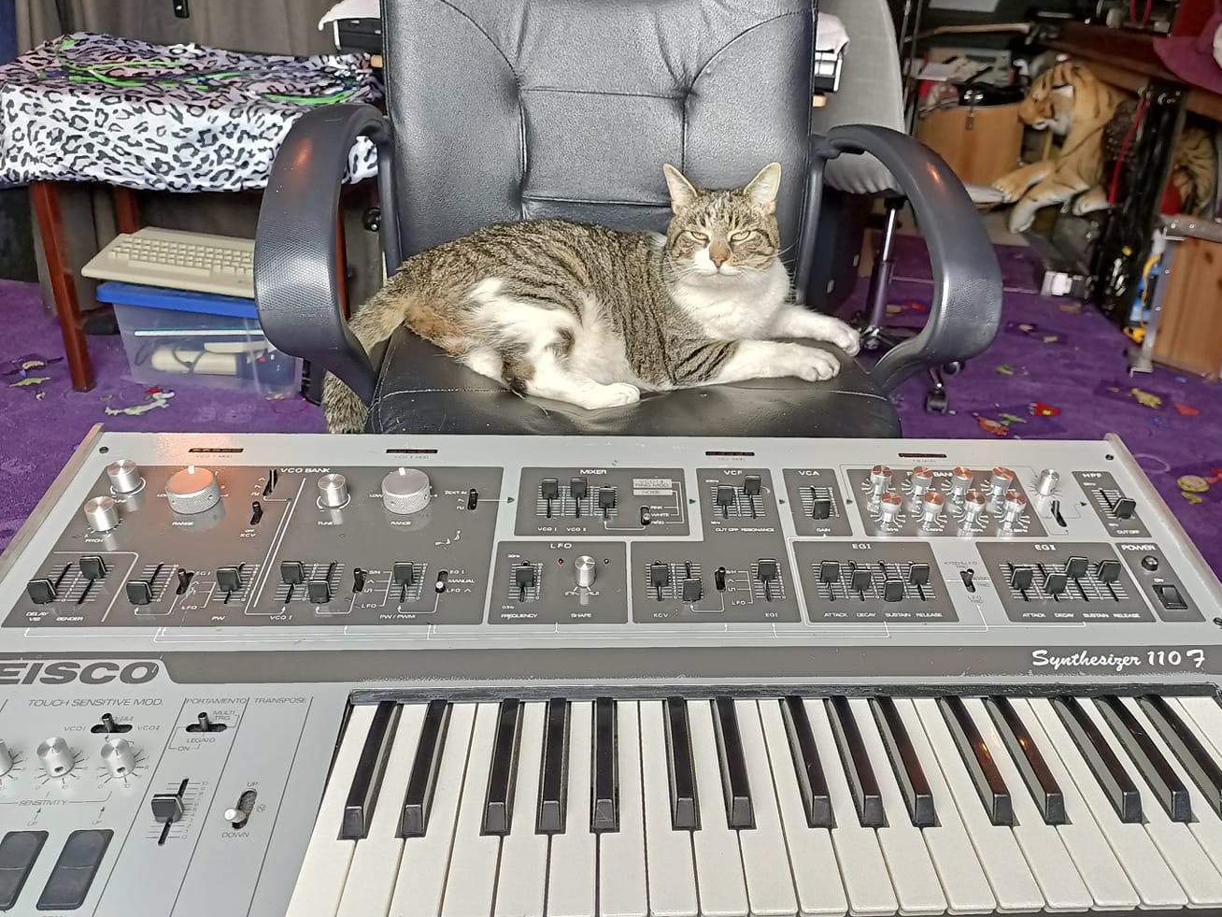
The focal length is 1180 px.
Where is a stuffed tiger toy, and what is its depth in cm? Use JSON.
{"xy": [1094, 149], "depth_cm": 251.0}
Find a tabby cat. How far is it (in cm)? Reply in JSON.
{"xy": [610, 305], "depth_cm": 129.1}
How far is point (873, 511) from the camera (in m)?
0.757
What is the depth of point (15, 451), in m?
1.513
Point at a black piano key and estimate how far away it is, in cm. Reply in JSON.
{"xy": [369, 773], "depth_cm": 61.9}
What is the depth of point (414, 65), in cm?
112.7
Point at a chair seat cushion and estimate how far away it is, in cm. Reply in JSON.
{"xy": [675, 412], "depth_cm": 102.2}
